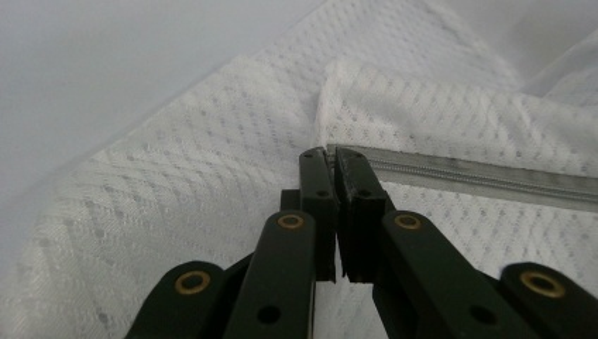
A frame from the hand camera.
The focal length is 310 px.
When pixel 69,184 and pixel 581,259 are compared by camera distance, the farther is pixel 581,259.
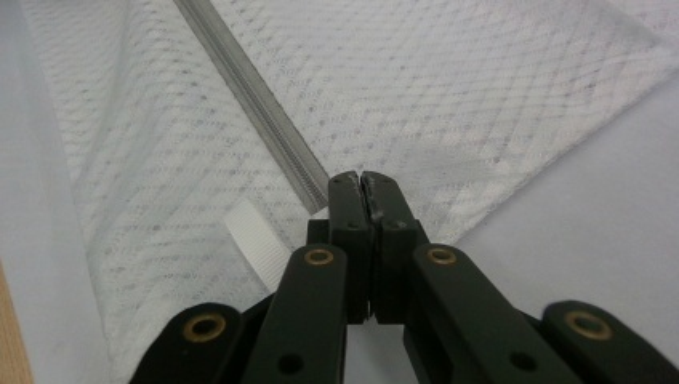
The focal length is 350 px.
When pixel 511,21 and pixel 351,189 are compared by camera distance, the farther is pixel 511,21.
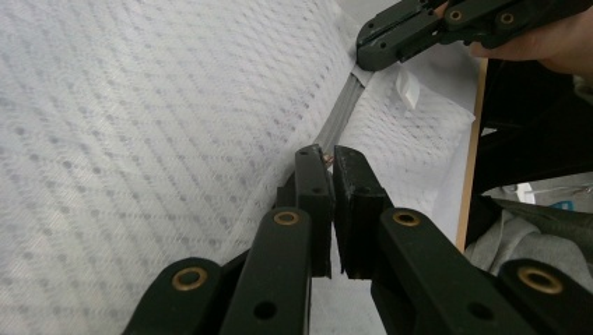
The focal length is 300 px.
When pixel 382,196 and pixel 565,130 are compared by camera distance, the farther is pixel 565,130.
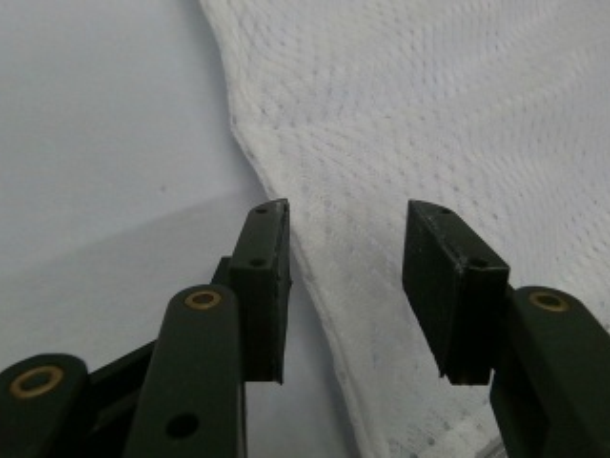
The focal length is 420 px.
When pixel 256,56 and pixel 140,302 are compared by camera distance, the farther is pixel 256,56.
